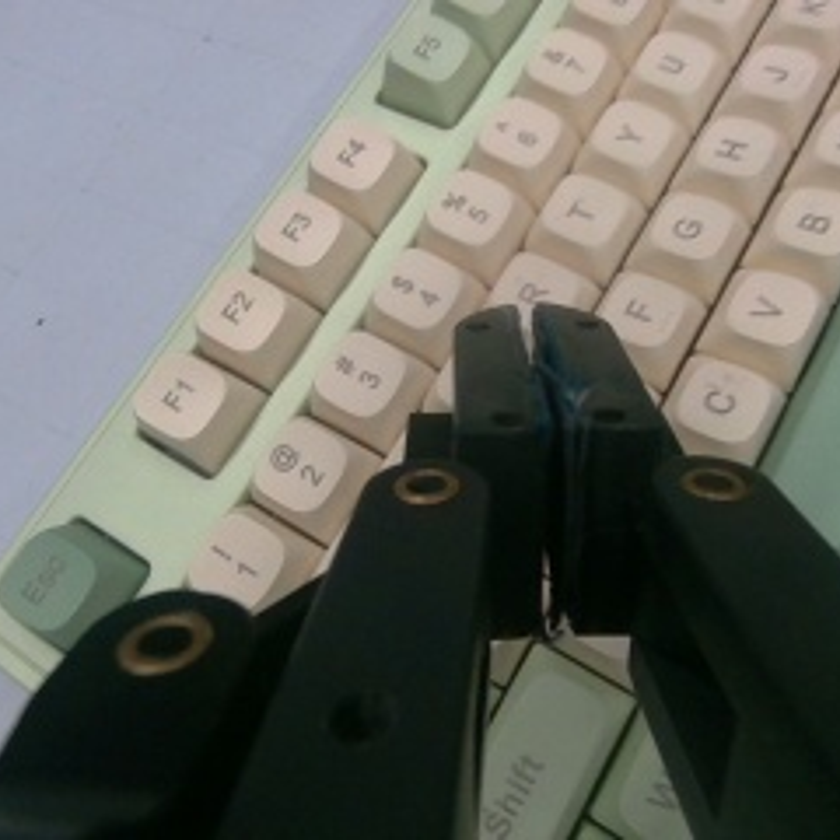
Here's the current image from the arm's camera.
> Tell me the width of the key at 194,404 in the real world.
Roughly 1.9 centimetres
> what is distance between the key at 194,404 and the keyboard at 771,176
Roughly 11.3 centimetres
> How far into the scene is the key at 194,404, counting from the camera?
Roughly 13.4 centimetres
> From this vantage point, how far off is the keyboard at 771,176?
Roughly 14.0 centimetres
